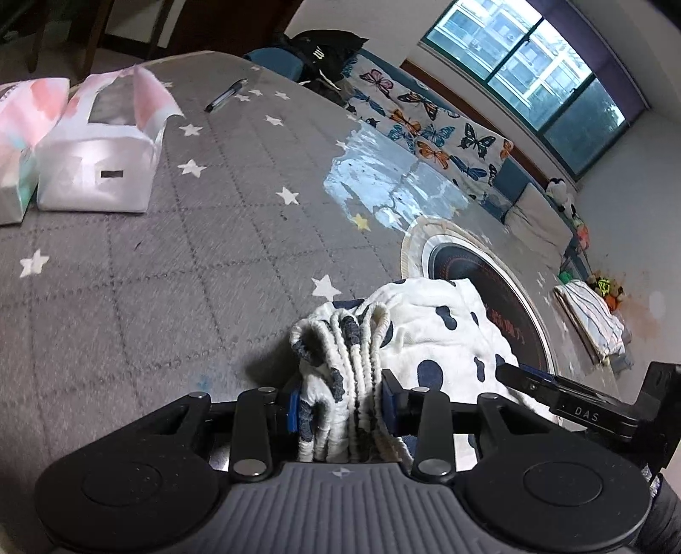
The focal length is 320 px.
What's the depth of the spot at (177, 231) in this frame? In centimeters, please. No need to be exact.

19 centimeters or so.

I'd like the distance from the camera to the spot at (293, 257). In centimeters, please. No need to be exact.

Estimated at 23 centimeters.

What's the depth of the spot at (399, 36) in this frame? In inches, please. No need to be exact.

Estimated at 58 inches.

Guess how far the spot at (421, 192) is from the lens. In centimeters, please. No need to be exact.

45 centimeters or so.

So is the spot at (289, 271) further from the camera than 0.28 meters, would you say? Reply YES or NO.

NO

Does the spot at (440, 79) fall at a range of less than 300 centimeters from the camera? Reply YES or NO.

YES

